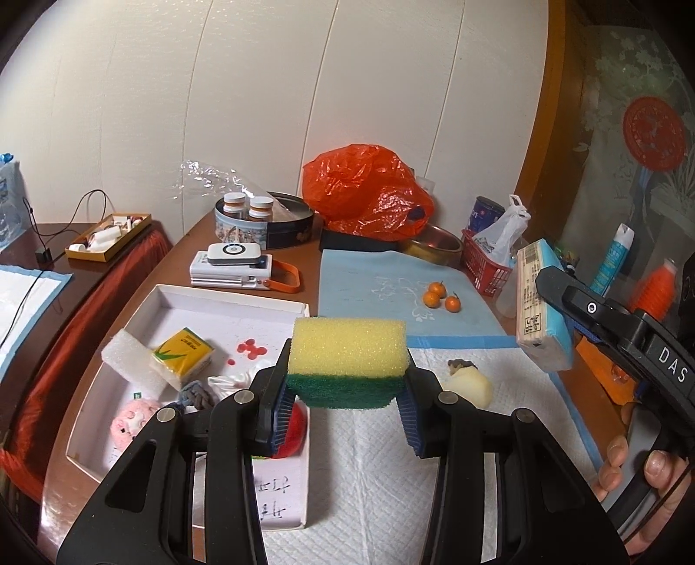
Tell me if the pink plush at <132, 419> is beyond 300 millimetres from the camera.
no
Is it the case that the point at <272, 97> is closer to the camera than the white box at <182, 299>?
no
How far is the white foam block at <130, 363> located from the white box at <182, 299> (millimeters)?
153 millimetres
